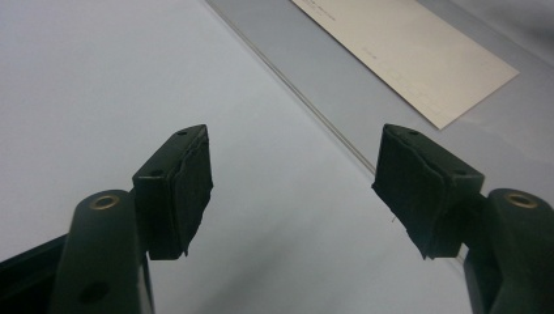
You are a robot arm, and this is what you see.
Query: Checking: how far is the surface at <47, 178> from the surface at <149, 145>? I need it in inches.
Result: 2.0
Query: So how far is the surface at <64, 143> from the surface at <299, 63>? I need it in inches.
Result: 6.4
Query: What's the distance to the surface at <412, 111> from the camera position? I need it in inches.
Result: 8.4
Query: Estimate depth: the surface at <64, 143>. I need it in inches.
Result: 6.0
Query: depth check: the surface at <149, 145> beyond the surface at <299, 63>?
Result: No
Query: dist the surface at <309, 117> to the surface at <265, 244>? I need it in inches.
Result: 3.6
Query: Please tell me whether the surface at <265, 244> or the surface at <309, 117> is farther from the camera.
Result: surface at <309, 117>
